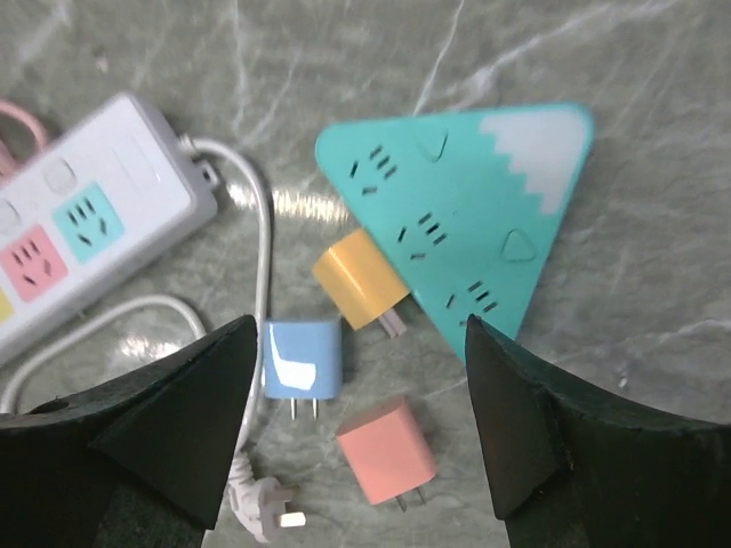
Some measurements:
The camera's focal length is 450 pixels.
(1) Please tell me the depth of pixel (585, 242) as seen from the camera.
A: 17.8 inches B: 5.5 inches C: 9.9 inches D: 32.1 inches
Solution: C
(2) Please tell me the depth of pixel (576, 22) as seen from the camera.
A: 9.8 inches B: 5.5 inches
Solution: A
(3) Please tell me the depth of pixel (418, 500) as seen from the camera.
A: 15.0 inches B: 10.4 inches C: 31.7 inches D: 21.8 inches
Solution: B
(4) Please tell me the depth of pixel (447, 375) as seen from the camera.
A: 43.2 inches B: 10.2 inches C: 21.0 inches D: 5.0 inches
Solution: B
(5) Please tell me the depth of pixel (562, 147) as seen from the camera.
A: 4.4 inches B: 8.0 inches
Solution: B
